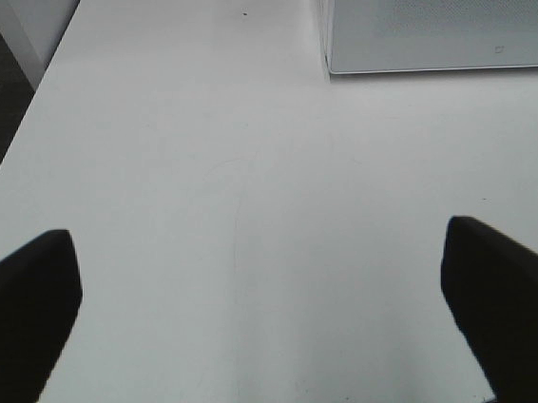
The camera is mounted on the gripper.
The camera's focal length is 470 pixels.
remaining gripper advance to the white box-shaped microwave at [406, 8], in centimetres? 37.4
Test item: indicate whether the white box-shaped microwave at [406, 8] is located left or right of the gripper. right
